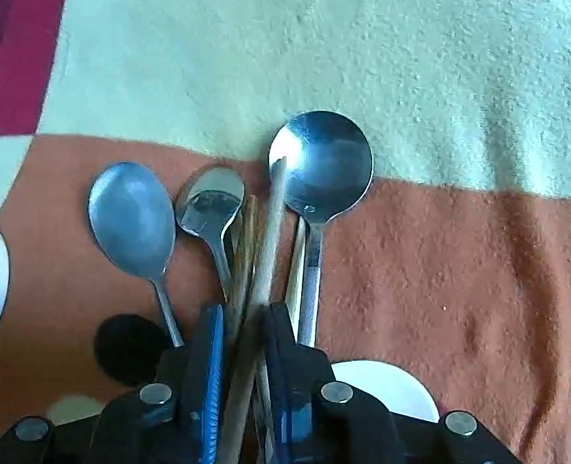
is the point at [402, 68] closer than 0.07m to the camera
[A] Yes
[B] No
[B] No
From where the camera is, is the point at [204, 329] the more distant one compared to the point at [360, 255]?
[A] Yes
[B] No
[B] No
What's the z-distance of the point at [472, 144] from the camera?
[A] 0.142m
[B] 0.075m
[A] 0.142m
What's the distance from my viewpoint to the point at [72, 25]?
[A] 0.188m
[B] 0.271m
[A] 0.188m
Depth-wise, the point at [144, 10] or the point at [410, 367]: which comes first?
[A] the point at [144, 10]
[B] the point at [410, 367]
[B] the point at [410, 367]
